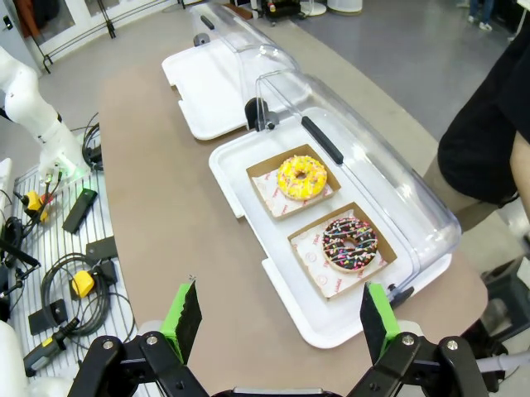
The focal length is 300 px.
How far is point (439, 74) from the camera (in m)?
2.145
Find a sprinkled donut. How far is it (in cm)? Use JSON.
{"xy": [349, 260], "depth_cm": 46.2}
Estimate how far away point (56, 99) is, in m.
2.464
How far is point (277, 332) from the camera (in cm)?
45.3
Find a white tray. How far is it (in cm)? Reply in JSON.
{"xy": [326, 322], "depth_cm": 44.5}
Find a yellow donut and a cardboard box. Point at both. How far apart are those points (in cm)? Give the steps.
Yellow donut: pixel (302, 175), depth ≈ 56.7 cm
Cardboard box: pixel (280, 206), depth ≈ 56.4 cm
Offset in the image plane ≈ 7.2 cm
Depth offset = 56.7 - 56.4 = 0.3 cm
Distance = √(offset in the image plane² + depth offset²) = √(7.2² + 0.3²) = 7.2 cm
